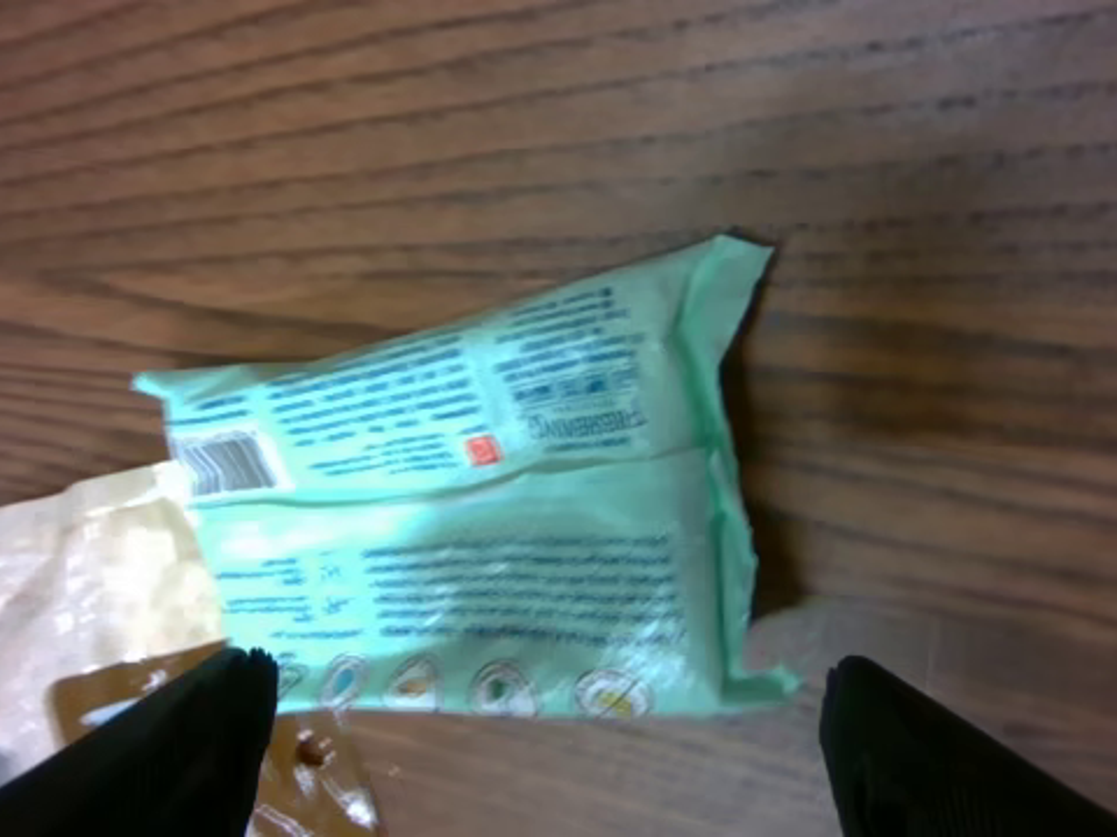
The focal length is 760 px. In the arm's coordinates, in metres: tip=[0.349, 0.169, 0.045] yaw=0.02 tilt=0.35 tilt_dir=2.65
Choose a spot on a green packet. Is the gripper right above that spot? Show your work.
Green packet: at (471, 521)
Going straight down, the gripper lands at: (605, 585)
Error right in the image ≈ -0.025 m
Error up in the image ≈ 0.006 m
Image right, in the arm's axes = (cos(yaw), sin(yaw)) = (cos(0.02), sin(0.02)) = (1.000, 0.020)
Image up, in the arm's axes = (-sin(yaw), cos(yaw)) = (-0.020, 1.000)
Move = error right × image right + error up × image up = -0.025 × (1.000, 0.020) + 0.006 × (-0.020, 1.000) = (-0.025, 0.005) m
Target = tip + move = (0.349, 0.169) + (-0.025, 0.005) = (0.324, 0.174) m
Distance to move = √((-0.025)² + 0.005²) = 0.025 m
Lined up (within 0.02 m)? 0.025 ≥ 0.02, so no
